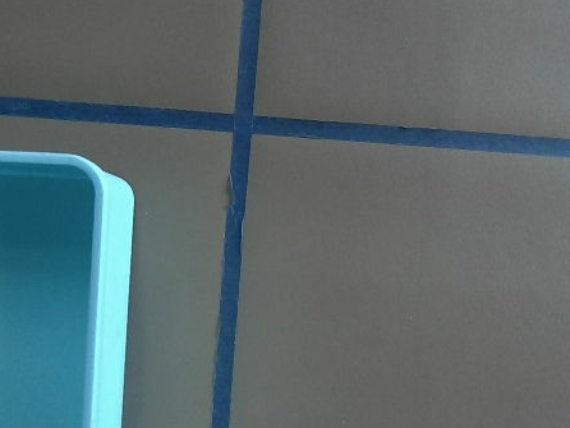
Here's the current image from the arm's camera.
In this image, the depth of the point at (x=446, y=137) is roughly 33 cm.
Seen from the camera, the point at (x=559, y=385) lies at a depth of 35 cm.
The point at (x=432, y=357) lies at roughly 34 cm from the camera.
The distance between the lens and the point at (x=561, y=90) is 33 cm.
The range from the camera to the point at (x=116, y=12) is 32 cm.
